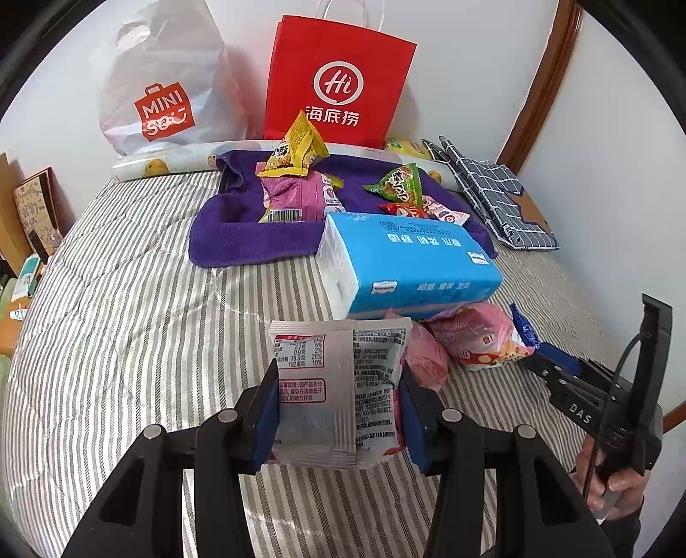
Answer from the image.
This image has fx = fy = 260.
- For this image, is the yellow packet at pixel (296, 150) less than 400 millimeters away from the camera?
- yes
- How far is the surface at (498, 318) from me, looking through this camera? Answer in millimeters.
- 173 millimeters
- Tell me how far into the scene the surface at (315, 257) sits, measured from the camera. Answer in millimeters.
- 254 millimeters
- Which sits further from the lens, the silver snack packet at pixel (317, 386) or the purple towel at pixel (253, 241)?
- the purple towel
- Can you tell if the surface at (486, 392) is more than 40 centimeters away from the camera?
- no
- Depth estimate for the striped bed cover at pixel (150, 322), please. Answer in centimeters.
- 17.1 centimeters
